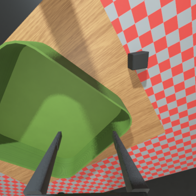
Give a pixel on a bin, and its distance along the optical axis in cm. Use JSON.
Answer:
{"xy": [44, 109], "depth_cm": 25.6}

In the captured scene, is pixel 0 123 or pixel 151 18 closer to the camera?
pixel 151 18

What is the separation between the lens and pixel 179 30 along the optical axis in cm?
21.0

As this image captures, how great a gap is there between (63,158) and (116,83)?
32.0cm

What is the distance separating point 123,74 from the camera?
0.782ft

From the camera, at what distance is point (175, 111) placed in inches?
12.01

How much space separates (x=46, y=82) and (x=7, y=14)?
991mm

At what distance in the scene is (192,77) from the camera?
0.260m

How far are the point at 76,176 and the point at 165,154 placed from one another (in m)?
0.361

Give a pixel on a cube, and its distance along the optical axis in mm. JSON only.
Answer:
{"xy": [138, 60], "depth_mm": 197}

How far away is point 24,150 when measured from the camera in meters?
0.293

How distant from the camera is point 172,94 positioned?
10.88 inches

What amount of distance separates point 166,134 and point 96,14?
38.0 centimetres

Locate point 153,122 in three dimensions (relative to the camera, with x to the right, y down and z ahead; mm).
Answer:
(161, 71, 316)

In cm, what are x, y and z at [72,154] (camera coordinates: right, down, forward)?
(-9.1, 19.7, 35.1)

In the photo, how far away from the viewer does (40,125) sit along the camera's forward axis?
279 mm

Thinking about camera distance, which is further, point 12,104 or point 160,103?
point 160,103

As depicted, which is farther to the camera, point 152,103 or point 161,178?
point 161,178

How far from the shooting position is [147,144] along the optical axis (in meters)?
0.364
